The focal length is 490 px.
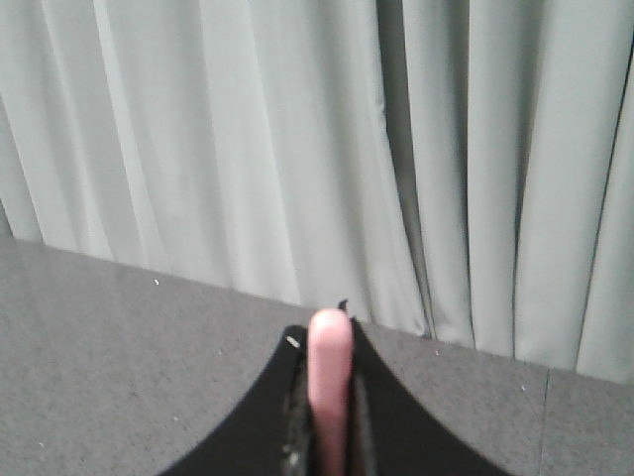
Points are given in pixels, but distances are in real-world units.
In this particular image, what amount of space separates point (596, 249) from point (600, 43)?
0.216 m

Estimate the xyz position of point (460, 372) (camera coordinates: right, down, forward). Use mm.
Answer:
(183, 182, 613)

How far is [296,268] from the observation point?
2.441ft

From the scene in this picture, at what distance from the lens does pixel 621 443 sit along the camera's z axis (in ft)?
1.647

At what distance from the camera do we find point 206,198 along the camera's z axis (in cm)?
77.6

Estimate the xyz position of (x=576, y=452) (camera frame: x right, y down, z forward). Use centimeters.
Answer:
(26.4, 22.8, 49.6)

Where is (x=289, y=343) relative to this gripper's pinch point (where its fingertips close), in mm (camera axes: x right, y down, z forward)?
(-8, -8, -16)

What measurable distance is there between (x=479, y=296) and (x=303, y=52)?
1.224ft

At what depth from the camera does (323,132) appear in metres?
0.627

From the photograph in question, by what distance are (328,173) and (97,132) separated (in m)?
0.426

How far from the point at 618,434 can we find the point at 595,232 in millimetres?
212

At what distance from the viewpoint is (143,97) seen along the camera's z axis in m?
0.729

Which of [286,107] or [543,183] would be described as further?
[286,107]

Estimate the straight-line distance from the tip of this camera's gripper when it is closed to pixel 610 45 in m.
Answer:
0.474

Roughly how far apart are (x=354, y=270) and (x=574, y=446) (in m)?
0.330

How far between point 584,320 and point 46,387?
665mm

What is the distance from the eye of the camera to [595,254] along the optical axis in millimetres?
543

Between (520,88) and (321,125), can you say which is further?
(321,125)

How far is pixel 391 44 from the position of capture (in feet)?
1.809

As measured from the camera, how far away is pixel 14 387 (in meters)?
0.628

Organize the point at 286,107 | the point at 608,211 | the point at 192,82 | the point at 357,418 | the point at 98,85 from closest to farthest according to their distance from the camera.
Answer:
the point at 357,418 → the point at 608,211 → the point at 286,107 → the point at 192,82 → the point at 98,85

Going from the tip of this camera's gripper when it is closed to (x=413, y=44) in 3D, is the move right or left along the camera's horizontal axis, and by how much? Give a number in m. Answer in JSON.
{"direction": "right", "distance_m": 0.104}

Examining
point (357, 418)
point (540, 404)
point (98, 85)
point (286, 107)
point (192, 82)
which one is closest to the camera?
point (357, 418)

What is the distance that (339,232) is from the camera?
0.683m

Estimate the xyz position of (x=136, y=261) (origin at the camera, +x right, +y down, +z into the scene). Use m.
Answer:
(-0.332, 0.065, 0.914)

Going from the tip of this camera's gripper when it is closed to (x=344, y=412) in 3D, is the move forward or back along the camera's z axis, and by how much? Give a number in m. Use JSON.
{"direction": "back", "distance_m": 0.040}

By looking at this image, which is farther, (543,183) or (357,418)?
(543,183)
